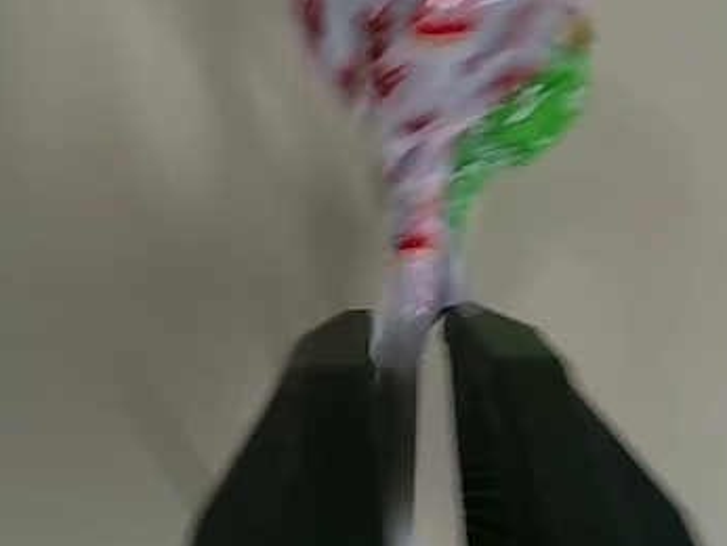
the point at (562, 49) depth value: 3.7 inches
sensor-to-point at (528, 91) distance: 3.7 inches
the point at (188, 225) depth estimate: 4.5 inches
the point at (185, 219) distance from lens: 4.5 inches
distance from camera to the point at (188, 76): 4.7 inches
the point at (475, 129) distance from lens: 3.7 inches
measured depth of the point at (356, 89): 3.7 inches
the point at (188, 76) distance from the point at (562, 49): 2.1 inches
